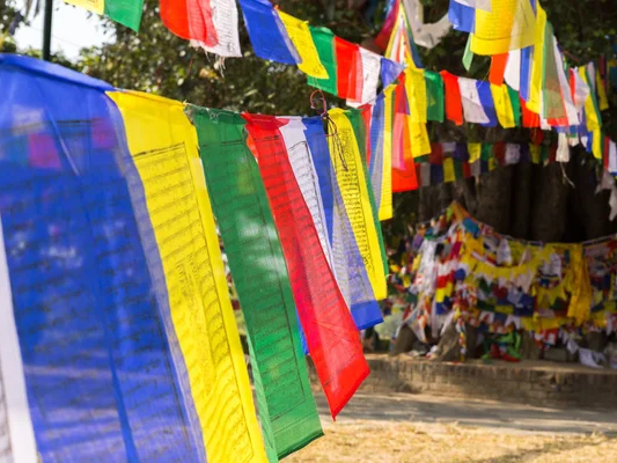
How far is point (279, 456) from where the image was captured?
10.1 feet

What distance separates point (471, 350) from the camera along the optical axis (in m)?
13.8

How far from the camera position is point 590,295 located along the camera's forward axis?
13.6 meters

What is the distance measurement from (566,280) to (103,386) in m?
12.1

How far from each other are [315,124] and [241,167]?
48.0 inches

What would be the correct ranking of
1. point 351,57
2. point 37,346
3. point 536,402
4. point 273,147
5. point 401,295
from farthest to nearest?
point 401,295
point 536,402
point 351,57
point 273,147
point 37,346

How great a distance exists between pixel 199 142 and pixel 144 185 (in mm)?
521

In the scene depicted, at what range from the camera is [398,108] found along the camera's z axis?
6.61 meters

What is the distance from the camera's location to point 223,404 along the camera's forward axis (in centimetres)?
259

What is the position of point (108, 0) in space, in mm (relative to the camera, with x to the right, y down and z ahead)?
(-568, -655, 3157)

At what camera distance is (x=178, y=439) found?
7.56 ft

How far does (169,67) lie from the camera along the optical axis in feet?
40.8

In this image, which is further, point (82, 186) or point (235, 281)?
point (235, 281)

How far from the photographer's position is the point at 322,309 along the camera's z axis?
360 centimetres

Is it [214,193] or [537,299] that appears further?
[537,299]

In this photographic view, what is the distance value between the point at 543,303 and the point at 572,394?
1.69 meters

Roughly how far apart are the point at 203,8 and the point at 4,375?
8.35 ft

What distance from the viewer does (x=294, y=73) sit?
1168 centimetres

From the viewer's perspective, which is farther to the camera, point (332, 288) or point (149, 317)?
point (332, 288)

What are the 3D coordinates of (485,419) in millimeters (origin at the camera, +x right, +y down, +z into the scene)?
(1606, 1705, 10096)

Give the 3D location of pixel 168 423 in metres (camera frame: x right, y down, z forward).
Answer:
(-0.29, 0.39, 2.27)

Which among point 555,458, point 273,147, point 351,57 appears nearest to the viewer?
point 273,147

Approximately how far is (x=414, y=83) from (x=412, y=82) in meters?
0.05
